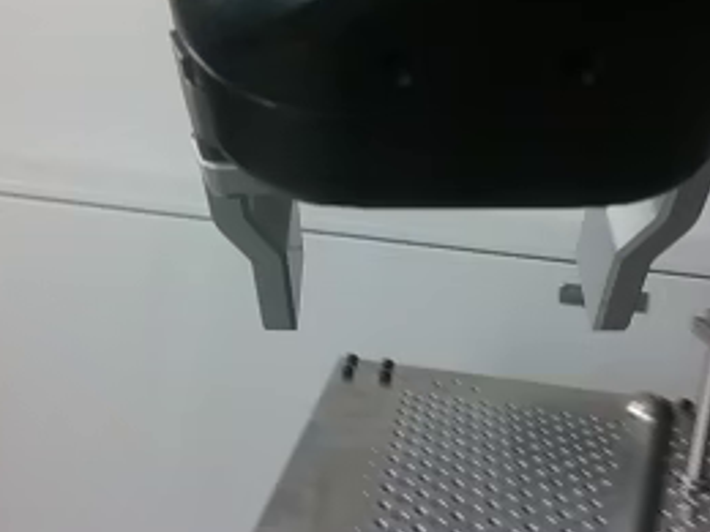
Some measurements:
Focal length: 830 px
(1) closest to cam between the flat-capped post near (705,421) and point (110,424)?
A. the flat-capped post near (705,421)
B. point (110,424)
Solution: A. the flat-capped post near (705,421)
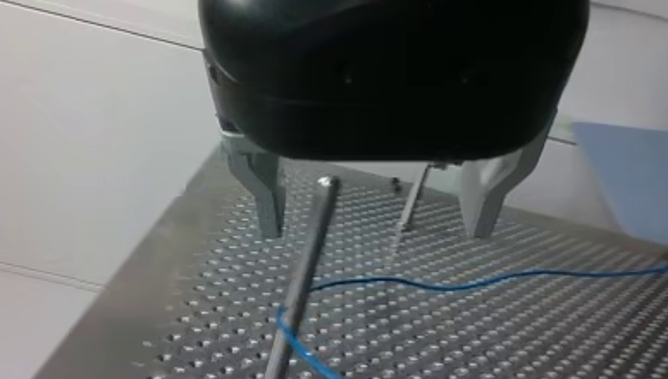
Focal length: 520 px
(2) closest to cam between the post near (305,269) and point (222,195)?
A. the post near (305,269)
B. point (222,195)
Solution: A. the post near (305,269)
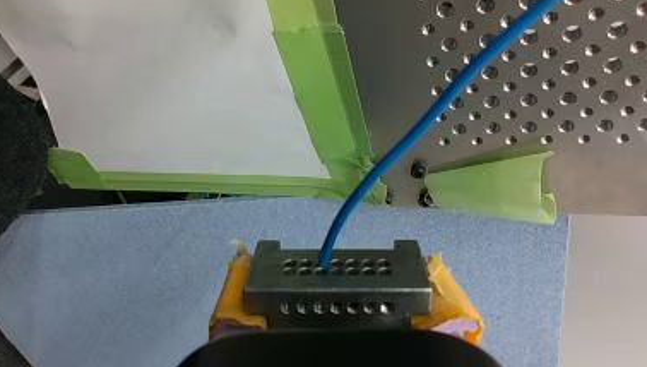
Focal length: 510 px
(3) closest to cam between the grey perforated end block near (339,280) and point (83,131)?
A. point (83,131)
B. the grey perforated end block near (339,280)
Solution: B. the grey perforated end block near (339,280)
